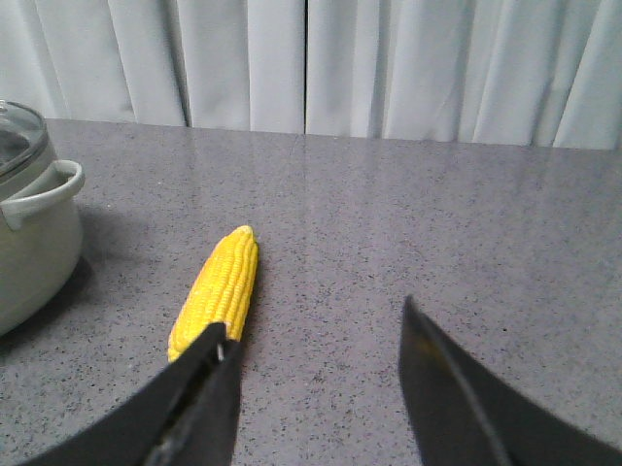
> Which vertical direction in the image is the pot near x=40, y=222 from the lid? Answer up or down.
Down.
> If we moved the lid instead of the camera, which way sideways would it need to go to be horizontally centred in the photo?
Right.
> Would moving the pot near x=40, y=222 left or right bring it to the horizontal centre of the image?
Right.
